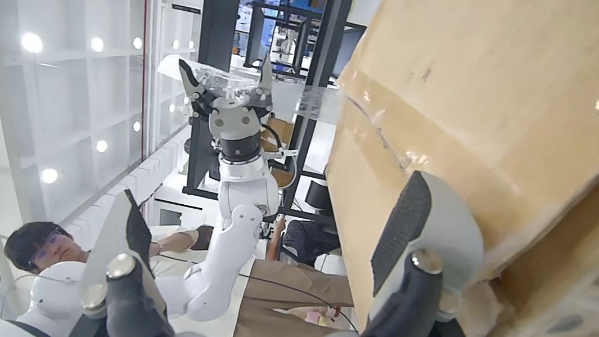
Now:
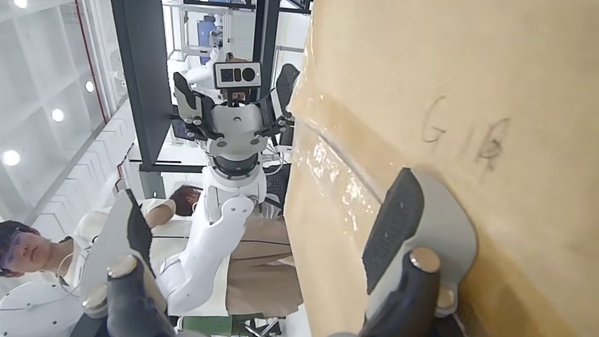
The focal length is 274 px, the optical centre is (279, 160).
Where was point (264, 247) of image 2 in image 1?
[279, 291]
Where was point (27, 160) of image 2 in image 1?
[63, 181]
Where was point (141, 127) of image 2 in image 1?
[194, 151]
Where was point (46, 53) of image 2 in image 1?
[108, 92]
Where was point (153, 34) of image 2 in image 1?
hidden
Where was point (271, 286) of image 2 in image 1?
[280, 335]
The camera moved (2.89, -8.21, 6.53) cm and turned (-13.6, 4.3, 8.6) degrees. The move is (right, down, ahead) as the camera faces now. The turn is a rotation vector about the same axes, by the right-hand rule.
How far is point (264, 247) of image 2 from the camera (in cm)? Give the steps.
In image 1: (279, 291)
Lens distortion: small
Without the rotation = (279, 291) rotated by (13.6, -4.3, -8.6) degrees = (273, 218)
Disparity in y = 218 - 247 = -29 px
Pixels from centre = 218 - 160 = 58 px
Depth = (focal length × move down - pixels from centre × move ahead) / disparity = (274 × (-8.21) - 58 × 6.53) / (-29) = (-2249.54 - 378.74) / (-29) = -2628.28 / (-29) = 90.6 cm
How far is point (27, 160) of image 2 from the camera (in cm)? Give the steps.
In image 1: (63, 181)
Lens distortion: too large to triangulate
Depth ≈ 355.6 cm
